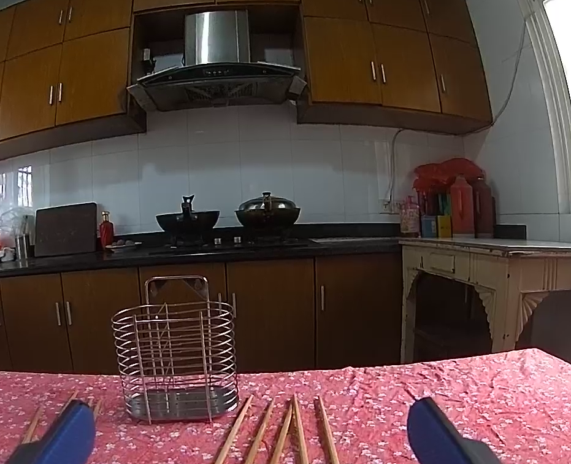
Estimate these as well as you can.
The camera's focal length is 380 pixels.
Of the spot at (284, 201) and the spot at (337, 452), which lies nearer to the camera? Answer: The nearer one is the spot at (337, 452).
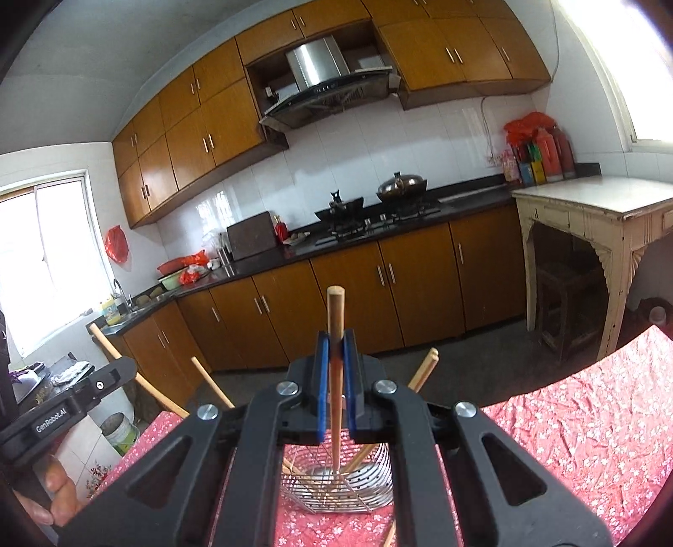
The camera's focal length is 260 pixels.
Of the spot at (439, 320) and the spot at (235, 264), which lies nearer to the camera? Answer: The nearer one is the spot at (439, 320).
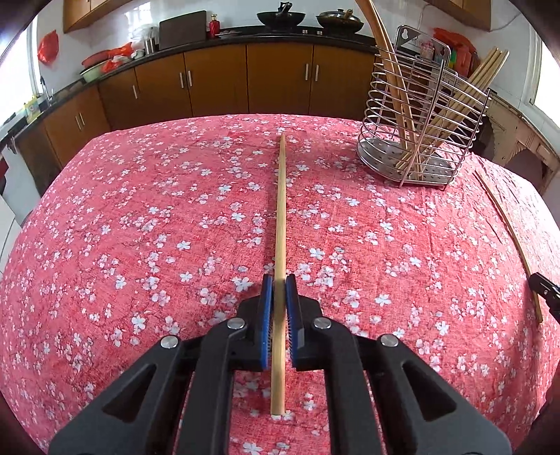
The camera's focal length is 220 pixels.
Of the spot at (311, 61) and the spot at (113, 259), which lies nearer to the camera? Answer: The nearer one is the spot at (113, 259).
